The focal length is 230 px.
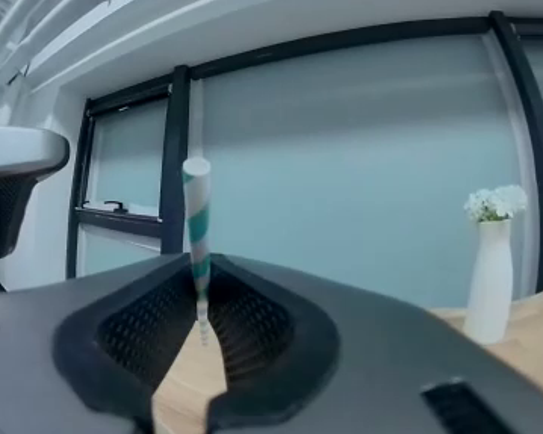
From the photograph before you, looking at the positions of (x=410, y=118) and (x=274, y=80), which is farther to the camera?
(x=274, y=80)

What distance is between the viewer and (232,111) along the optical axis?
39.41 inches

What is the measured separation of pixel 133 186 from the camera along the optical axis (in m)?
1.148

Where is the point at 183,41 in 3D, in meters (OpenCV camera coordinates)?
(-0.361, -0.772, 0.757)

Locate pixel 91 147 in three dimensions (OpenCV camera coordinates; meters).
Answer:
(-1.246, -0.424, 1.217)

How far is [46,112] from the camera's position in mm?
945

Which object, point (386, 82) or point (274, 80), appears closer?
point (386, 82)

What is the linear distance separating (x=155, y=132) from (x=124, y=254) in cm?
73.7

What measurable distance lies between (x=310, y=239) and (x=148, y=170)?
895 mm

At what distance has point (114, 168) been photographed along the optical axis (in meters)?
1.190

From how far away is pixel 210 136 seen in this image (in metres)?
1.035

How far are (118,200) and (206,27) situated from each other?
1.100 meters

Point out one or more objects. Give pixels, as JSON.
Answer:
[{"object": "teal-and-white striped straw", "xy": [197, 218]}, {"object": "white vase", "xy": [492, 277]}]

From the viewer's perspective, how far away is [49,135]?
0.287 ft

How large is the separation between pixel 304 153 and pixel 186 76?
734 mm

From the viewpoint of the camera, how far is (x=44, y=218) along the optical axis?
1021 mm

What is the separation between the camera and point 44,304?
0.166ft

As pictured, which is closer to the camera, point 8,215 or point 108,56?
point 8,215
